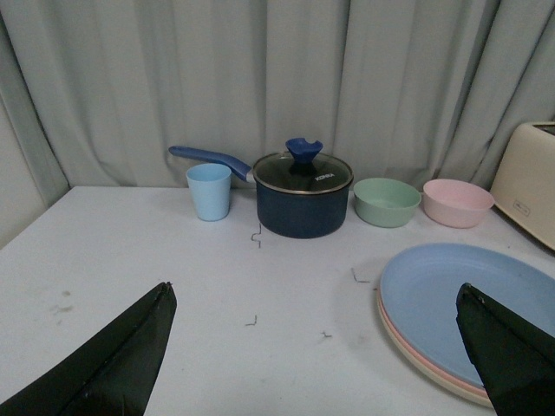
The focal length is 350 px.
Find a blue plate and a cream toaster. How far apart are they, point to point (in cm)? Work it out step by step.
Blue plate: at (422, 279), depth ≈ 46.5 cm
Cream toaster: at (523, 188), depth ≈ 58.3 cm
Gap in the image plane ≈ 25.8 cm
Depth gap = 58.3 - 46.5 = 11.8 cm
Total distance = sqrt(gap in the image plane^2 + depth gap^2) = sqrt(25.8^2 + 11.8^2) = 28.4 cm
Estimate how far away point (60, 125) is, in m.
0.62
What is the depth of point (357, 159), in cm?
66.2
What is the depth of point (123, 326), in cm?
7.8
